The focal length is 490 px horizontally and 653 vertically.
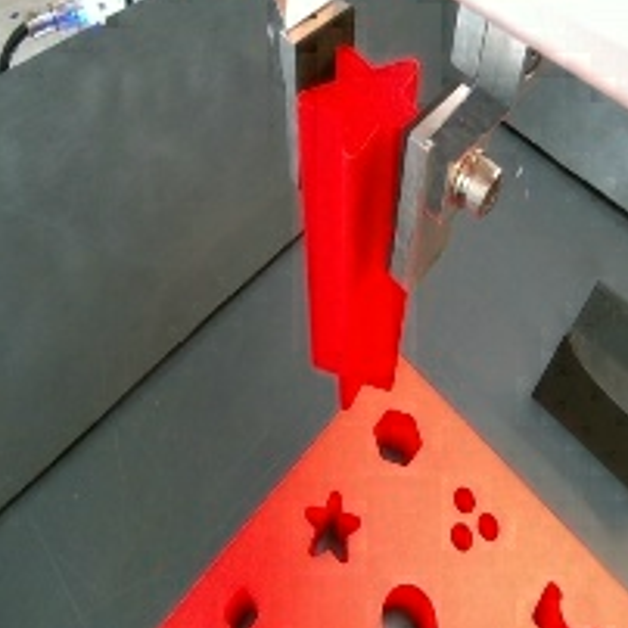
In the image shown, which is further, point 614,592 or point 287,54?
point 614,592

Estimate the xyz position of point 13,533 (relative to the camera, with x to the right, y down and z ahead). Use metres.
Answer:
(-0.226, 0.124, 0.375)

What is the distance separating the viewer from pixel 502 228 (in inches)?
20.73

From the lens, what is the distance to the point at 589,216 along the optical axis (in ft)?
1.75

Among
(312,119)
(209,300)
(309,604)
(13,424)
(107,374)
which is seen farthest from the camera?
(209,300)

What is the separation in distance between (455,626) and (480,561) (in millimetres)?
37

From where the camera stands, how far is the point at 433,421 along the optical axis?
0.36 metres

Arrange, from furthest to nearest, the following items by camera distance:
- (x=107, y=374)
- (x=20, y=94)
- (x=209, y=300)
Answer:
(x=209, y=300) > (x=107, y=374) > (x=20, y=94)

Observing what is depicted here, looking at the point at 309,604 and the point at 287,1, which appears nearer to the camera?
the point at 287,1

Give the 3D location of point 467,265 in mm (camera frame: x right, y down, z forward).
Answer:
(161, -38, 503)

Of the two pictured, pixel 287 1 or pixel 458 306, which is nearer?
pixel 287 1

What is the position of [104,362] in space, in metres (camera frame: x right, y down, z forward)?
(-0.173, 0.030, 0.409)

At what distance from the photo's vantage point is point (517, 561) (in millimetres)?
319

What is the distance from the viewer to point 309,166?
0.434 ft

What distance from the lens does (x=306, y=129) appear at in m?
0.13

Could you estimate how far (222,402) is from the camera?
0.43 metres

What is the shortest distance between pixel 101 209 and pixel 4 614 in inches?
9.05

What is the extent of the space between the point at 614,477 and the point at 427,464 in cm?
17.7

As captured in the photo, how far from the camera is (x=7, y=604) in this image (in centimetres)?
35.2

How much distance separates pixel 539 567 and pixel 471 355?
0.17 meters

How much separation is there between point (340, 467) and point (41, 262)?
0.25m

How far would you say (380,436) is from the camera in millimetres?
391

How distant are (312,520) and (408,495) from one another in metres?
0.07
